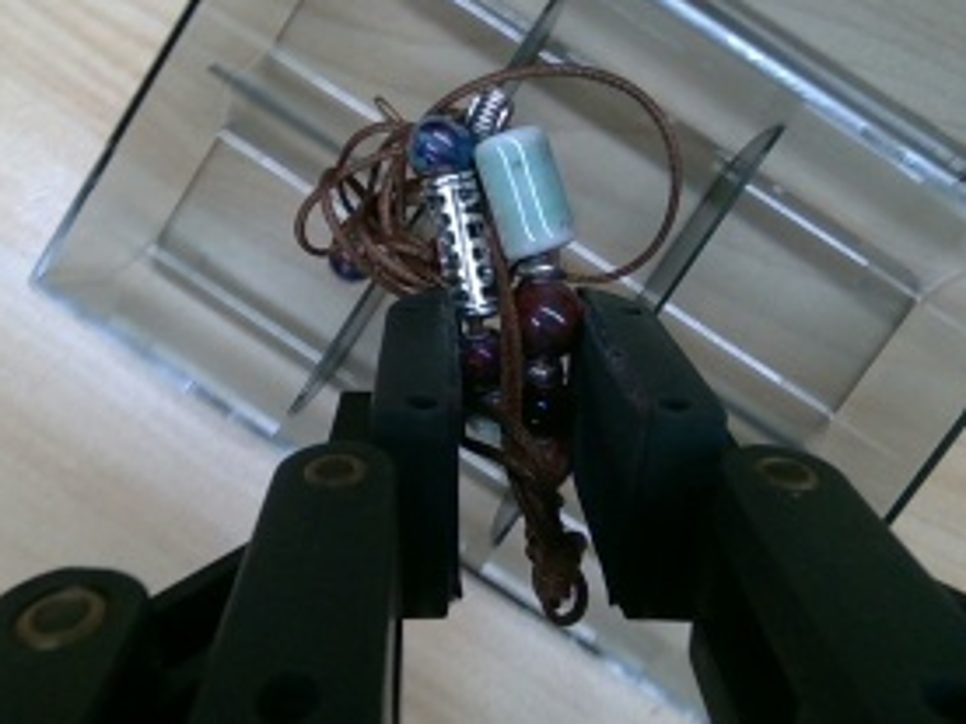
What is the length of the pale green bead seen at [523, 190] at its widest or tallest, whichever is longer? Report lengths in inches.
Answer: 0.6 in
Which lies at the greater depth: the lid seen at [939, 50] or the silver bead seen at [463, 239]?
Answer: the lid
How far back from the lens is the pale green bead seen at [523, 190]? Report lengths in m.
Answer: 0.097 m
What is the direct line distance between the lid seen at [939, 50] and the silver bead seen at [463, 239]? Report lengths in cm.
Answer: 16.4 cm
